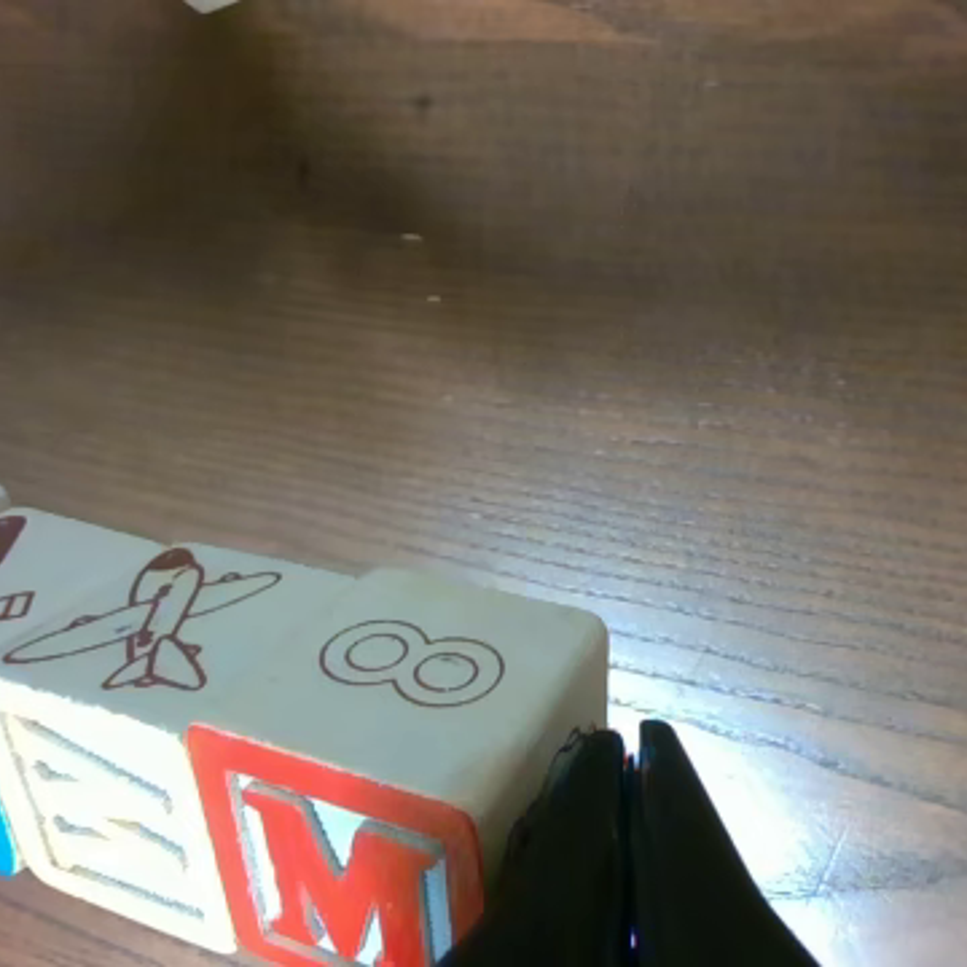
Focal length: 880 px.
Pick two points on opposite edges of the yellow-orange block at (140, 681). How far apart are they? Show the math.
Real size ~ 4.2 cm
Endpoints: (74, 895), (182, 547)
Apparent size = sqrt((182 - 74)**2 + (895 - 547)**2) = 364 px
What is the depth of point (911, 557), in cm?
20.5
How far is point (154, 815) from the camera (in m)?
0.09
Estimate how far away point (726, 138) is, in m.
0.21
